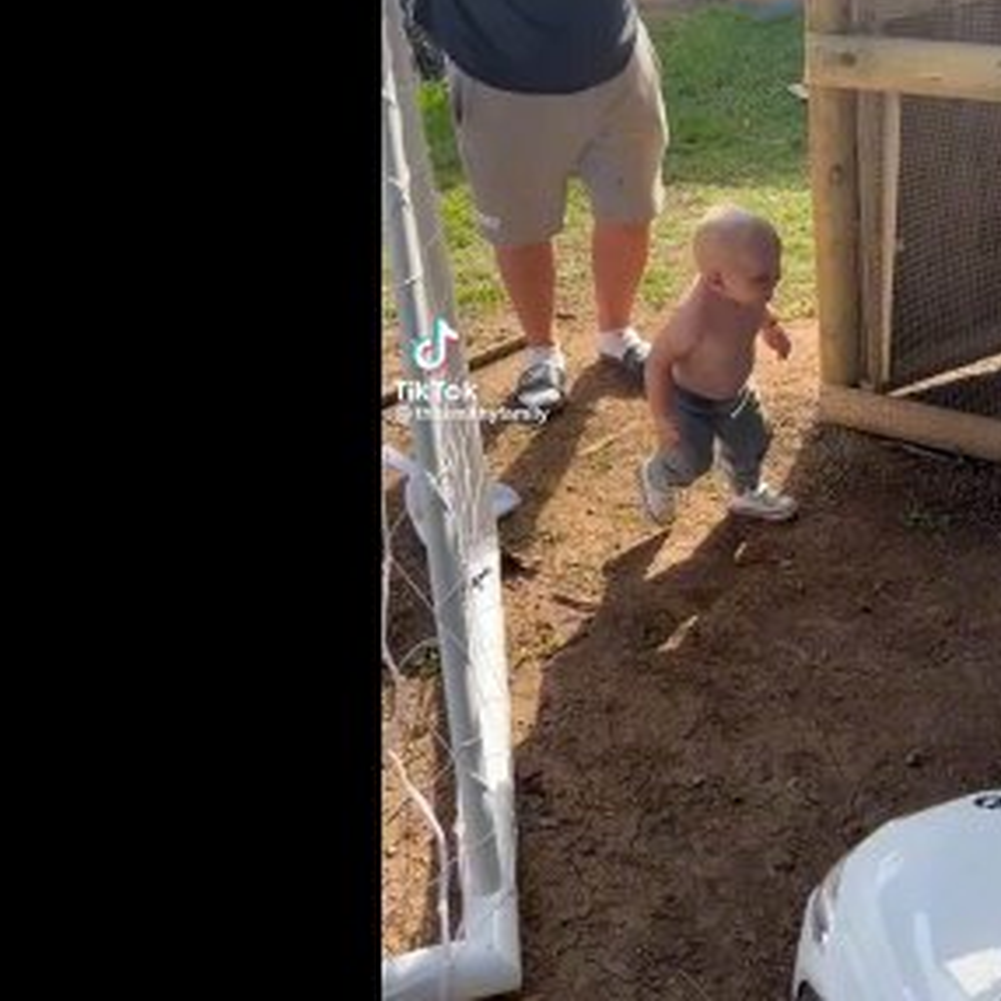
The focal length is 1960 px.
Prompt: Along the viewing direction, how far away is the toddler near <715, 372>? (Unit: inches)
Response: ~173.3 in

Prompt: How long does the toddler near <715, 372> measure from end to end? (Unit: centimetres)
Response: ~72.0 cm

